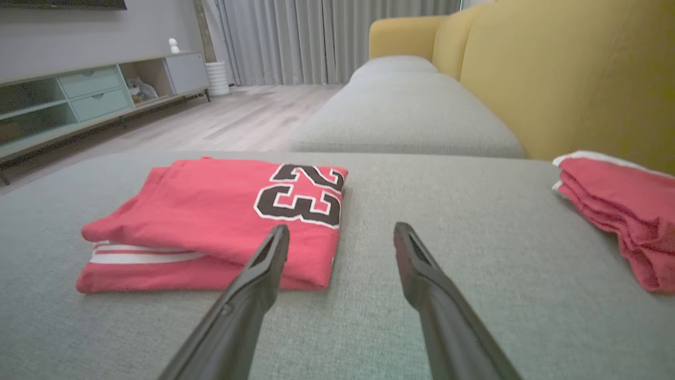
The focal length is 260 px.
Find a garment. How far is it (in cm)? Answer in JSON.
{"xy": [179, 239], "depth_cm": 19.8}
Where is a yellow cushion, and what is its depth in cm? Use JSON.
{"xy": [568, 66], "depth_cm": 46.8}
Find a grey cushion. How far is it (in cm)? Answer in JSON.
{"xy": [580, 326], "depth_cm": 16.0}
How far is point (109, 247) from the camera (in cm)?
21.0
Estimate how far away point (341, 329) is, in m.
0.17
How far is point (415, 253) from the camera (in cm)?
9.1
